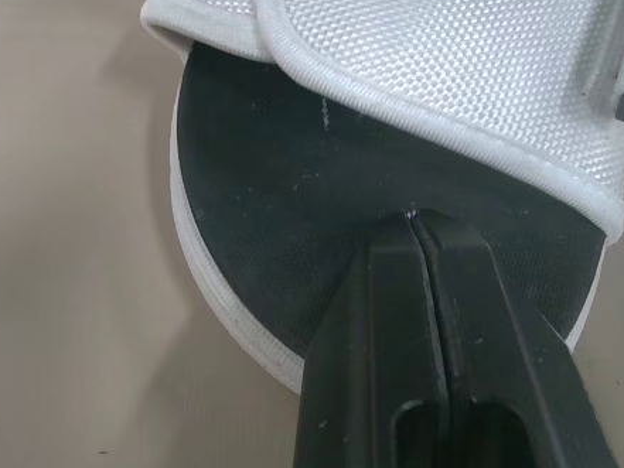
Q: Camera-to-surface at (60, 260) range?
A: 4.8 inches
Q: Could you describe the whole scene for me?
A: A black gripper comes in from the bottom of the view, its tips over a dark, rounded piece with white trim. White mesh fabric with a thick raised border covers the upper part of that piece. Everything rests on a plain beige surface with soft shadows on the left.
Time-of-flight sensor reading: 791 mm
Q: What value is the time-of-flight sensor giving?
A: The time-of-flight sensor reads 791 mm.
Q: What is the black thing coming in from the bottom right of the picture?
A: The robot's or hand-held gripper
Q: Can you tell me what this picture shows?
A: A black gripper is reaching over a rounded item with a dark surface, white edging and a white textured mesh flap, lying on a beige surface.
